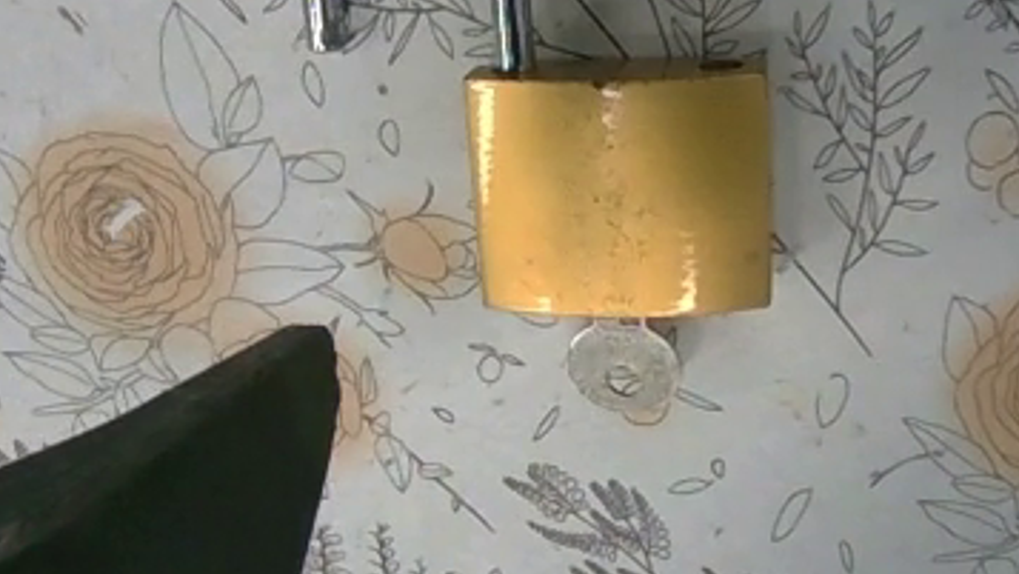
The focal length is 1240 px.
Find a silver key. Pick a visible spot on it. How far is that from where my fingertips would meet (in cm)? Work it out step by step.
Where the fingertips would meet: at (687, 352), depth ≈ 14.9 cm
Silver key: at (617, 358), depth ≈ 22.1 cm
Forward = object depth - fingertip depth = 22.1 - 14.9 = 7.2 cm
Right of the fingertips ≈ -1.3 cm
Down from the fingertips ≈ 1.0 cm
Distance = √(forward² + right² + down²) = √(7.2² + (-1.3)² + 1.0²) = 7.4 cm
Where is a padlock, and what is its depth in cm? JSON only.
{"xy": [617, 144], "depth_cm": 18.9}
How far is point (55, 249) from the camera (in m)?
0.22
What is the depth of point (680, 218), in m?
0.19
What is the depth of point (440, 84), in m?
0.21
